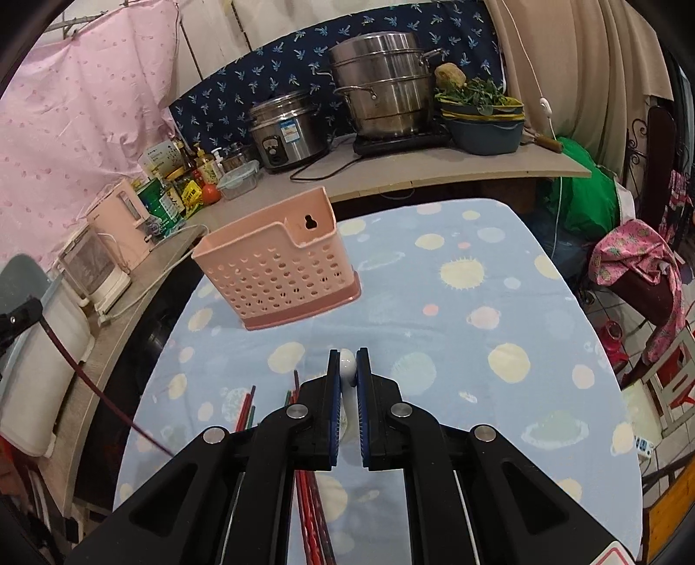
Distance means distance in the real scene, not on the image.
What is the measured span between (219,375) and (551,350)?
16.68 inches

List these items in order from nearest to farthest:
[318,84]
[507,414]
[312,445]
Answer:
[312,445], [507,414], [318,84]

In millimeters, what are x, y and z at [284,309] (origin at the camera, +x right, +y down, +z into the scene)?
(-89, 24, 365)

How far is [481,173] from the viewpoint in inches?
19.55

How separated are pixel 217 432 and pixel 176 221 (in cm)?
95.8

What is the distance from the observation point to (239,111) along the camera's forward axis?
3.007ft

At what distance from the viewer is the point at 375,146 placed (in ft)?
2.215

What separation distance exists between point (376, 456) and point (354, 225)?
0.487 m

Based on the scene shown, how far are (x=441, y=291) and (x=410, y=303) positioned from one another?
44mm

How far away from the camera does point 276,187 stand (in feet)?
2.422

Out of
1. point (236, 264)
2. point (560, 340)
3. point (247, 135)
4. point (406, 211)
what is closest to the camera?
point (560, 340)

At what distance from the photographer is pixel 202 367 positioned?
362mm

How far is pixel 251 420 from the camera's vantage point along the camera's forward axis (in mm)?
278

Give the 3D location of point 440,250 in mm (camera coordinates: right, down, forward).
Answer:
(138, -63, 391)

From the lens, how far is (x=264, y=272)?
12.63 inches

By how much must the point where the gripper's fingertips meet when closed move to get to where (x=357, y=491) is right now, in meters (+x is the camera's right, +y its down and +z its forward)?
(0.006, 0.143, 0.065)

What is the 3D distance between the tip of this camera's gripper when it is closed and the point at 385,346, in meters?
0.177

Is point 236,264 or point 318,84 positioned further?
point 318,84

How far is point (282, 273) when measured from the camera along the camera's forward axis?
32.5cm

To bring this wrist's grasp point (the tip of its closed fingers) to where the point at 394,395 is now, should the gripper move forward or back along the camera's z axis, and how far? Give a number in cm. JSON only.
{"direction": "back", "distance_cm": 4.4}

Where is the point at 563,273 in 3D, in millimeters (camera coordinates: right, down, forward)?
(786, -70, 756)

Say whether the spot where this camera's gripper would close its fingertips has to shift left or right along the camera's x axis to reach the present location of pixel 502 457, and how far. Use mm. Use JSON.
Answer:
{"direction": "right", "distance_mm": 38}

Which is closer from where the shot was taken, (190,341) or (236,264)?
(236,264)

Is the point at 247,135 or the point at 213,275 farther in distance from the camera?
the point at 247,135

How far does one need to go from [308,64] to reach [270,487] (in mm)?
1176

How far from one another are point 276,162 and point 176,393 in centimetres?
75.1

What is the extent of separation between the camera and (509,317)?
0.273 m
